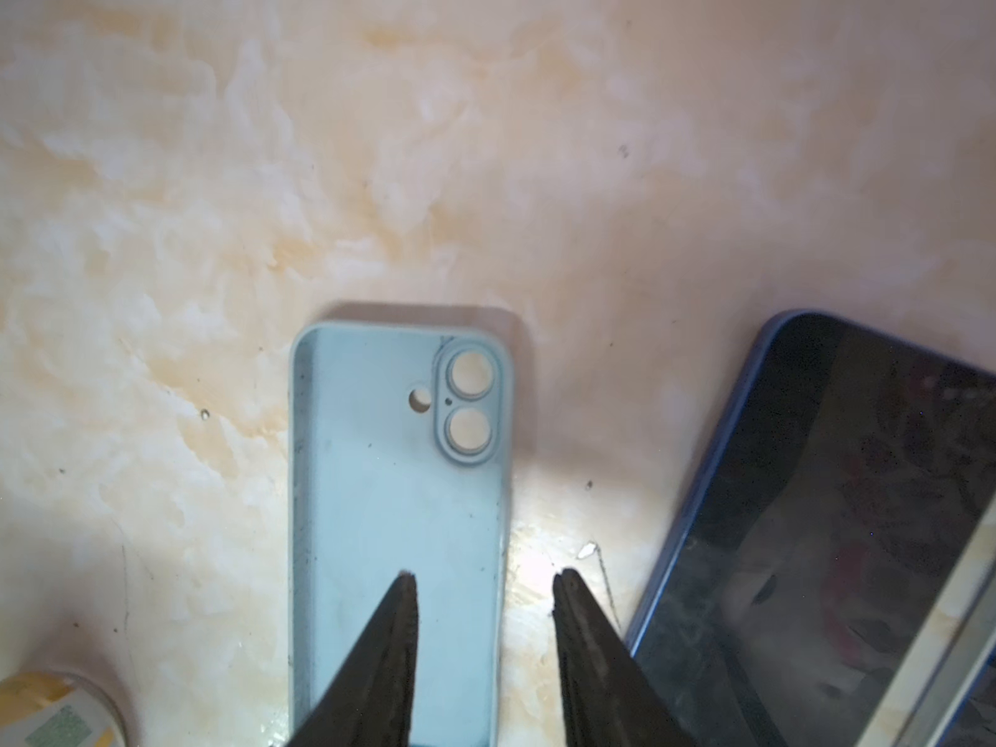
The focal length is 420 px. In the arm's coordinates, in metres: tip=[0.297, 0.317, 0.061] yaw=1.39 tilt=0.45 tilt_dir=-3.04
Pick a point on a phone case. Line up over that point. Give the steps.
Phone case: pixel (399, 502)
Going straight down, the gripper lands at: (508, 514)
Gap right in the picture ≈ -0.038 m
Gap up in the picture ≈ 0.002 m
Picture right, in the arm's axes = (cos(yaw), sin(yaw)) = (cos(1.39), sin(1.39)) = (0.180, 0.984)
Picture up, in the arm's axes = (-sin(yaw), cos(yaw)) = (-0.984, 0.180)
Move = gap right * picture right + gap up * picture up = -0.038 * (0.180, 0.984) + 0.002 * (-0.984, 0.180) = (-0.009, -0.037) m
Goal = tip + move = (0.297, 0.317) + (-0.009, -0.037) = (0.288, 0.280) m
Distance to move = sqrt((-0.009)^2 + (-0.037)^2) = 0.038 m
Lined up before moving (within 0.02 m)? 0.038 >= 0.02, so no
